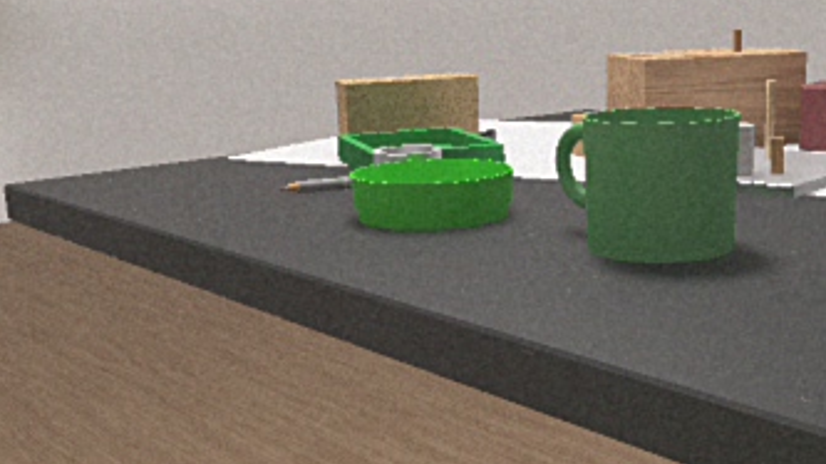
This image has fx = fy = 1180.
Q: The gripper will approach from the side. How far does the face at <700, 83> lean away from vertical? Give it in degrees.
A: 0
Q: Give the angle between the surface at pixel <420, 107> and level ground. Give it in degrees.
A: 90
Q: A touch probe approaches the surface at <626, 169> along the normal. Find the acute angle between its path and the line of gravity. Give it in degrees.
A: 88
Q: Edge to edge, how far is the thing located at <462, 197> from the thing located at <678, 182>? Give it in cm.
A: 4
